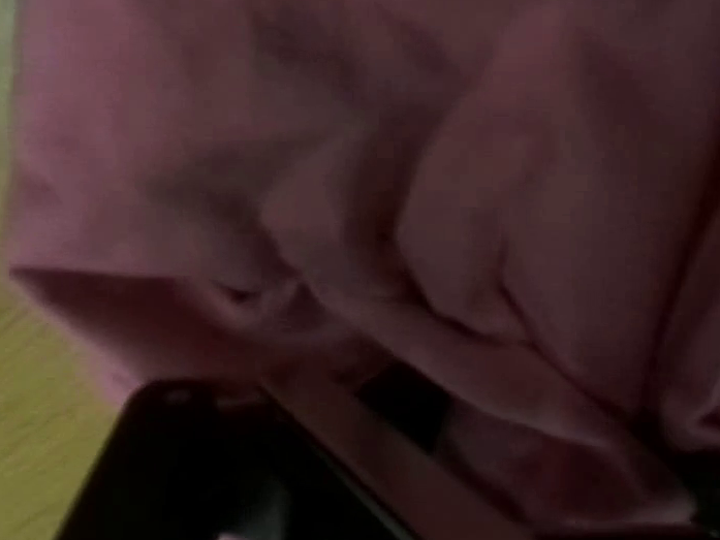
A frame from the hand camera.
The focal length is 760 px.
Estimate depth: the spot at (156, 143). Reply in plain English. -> That's 136 mm.
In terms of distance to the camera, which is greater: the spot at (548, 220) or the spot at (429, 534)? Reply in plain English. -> The spot at (548, 220) is the farther one.
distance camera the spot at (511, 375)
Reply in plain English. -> Estimated at 128 mm.
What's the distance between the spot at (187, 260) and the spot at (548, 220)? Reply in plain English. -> Approximately 67 mm.
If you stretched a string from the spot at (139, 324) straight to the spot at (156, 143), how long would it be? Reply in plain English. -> roughly 39 mm
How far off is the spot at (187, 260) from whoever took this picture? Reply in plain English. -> Maybe 145 mm.
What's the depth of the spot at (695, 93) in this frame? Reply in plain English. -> Somewhere near 117 mm.
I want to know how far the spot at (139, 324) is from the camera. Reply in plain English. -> It's 153 mm away.
